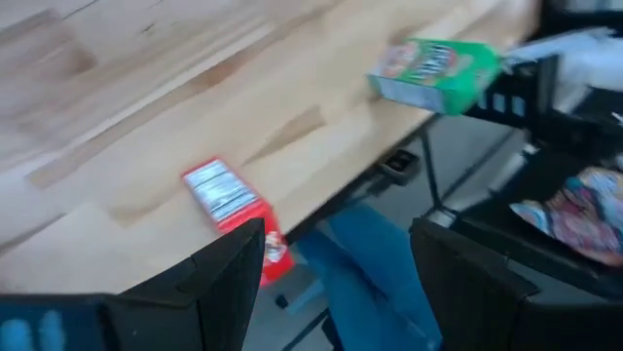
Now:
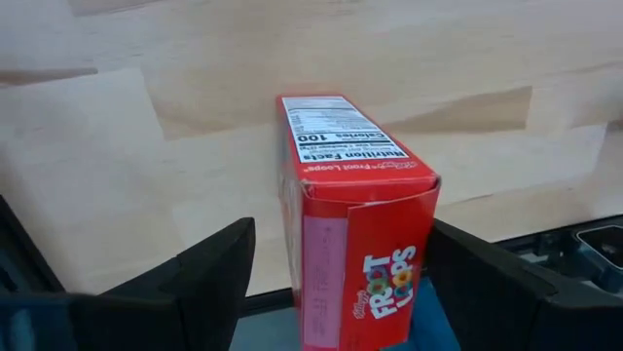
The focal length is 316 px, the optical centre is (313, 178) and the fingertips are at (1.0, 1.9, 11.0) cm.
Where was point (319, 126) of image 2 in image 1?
[216, 194]
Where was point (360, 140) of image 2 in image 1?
[236, 197]
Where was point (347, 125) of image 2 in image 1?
[227, 188]
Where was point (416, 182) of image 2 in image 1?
[262, 210]
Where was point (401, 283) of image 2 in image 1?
[276, 245]
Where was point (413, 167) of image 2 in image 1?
[260, 203]
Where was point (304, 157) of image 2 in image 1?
[217, 218]
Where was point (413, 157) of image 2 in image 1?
[259, 196]
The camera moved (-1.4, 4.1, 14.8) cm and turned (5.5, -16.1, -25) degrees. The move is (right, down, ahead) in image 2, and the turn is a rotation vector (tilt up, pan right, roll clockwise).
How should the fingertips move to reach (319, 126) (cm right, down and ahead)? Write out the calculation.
Match in image 1: (216, 194)
Lens distortion: small
With the camera's turn undone = (216, 194) rotated by (-5.5, 16.1, 25) degrees = (301, 200)
Parallax in y = 200 - 126 = 74 px
Pixels from centre = 200 - 178 = 22 px
Depth = (focal length × move down - pixels from centre × move ahead) / parallax = (316 × 4.1 - 22 × 14.8) / 74 = (1295.6 - 325.6) / 74 = 970 / 74 = 13.1 cm
Right of the camera = (x - centre x) × depth / focal length = (319 - 313) × 13.1 / 316 = 0.2 cm
Down from the camera = (y - centre y) × depth / focal length = (126 - 178) × 13.1 / 316 = -2.2 cm
From the fingertips = (right, down, depth) - fingertips = (0.2, -2.2, 13.1) - (1.0, 1.9, 11.0) = (-0.8, -4.1, 2.1) cm
Between the fingers? no
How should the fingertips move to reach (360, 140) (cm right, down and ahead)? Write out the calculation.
Match in image 1: (236, 197)
Lens distortion: small
With the camera's turn undone = (236, 197) rotated by (-5.5, 16.1, 25) degrees = (316, 211)
Parallax in y = 211 - 140 = 71 px
Pixels from centre = 211 - 178 = 33 px
Depth = (focal length × move down - pixels from centre × move ahead) / parallax = (316 × 4.1 - 33 × 14.8) / 71 = (1295.6 - 488.4) / 71 = 807.2 / 71 = 11.4 cm
Right of the camera = (x - centre x) × depth / focal length = (360 - 313) × 11.4 / 316 = 1.7 cm
Down from the camera = (y - centre y) × depth / focal length = (140 - 178) × 11.4 / 316 = -1.4 cm
From the fingertips = (right, down, depth) - fingertips = (1.7, -1.4, 11.4) - (1.0, 1.9, 11.0) = (0.7, -3.3, 0.4) cm
Between the fingers? no
